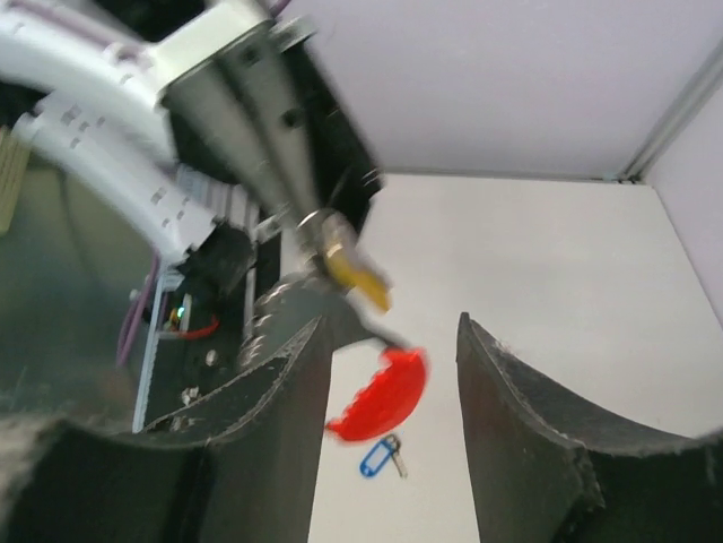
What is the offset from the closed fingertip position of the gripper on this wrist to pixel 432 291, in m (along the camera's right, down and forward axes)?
(0.098, 0.013, 0.583)

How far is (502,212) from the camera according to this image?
0.83 metres

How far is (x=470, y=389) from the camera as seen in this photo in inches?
4.40

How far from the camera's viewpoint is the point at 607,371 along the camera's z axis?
688 millimetres

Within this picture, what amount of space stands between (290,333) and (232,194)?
61.8 cm

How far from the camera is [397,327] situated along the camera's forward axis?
696mm

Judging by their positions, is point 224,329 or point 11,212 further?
point 11,212

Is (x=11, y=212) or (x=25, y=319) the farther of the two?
(x=11, y=212)

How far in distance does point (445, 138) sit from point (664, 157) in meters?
0.42

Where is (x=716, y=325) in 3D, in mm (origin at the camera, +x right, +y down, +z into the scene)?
(581, 88, 749)

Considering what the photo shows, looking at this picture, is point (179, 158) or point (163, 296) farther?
point (163, 296)

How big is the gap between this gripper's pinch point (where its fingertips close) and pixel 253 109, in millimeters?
131

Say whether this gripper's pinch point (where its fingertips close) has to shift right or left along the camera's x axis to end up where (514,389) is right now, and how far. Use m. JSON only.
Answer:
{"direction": "right", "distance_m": 0.018}

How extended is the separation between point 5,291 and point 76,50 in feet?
1.40

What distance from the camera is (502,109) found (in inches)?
32.10

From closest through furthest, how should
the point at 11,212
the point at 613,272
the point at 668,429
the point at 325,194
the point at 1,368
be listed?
the point at 325,194, the point at 1,368, the point at 668,429, the point at 11,212, the point at 613,272

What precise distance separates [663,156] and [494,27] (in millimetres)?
449

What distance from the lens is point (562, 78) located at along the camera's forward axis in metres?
0.77

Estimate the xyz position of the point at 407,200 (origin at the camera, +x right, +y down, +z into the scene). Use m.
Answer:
(0.079, -0.120, 0.823)

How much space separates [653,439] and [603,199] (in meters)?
0.93

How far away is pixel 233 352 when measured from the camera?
0.65 m

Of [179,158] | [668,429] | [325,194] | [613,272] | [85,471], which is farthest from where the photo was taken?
[613,272]

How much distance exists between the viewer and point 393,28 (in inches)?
27.18

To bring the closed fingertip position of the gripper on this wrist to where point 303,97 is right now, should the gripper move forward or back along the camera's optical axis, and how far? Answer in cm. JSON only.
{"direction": "forward", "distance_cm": 8.6}

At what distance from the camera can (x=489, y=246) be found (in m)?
0.79

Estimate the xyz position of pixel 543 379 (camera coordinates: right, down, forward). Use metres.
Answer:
(0.036, 0.021, 0.093)

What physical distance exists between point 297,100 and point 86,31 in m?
0.26
